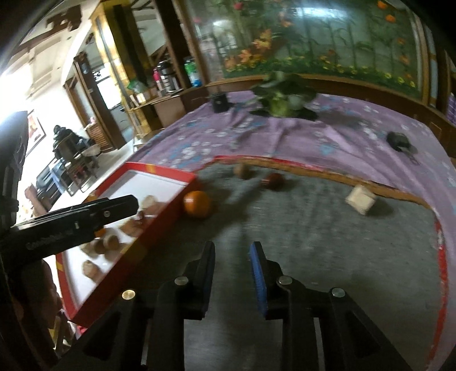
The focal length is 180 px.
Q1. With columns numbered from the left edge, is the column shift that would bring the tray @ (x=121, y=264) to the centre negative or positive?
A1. positive

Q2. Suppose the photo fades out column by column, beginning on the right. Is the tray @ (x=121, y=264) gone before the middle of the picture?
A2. no

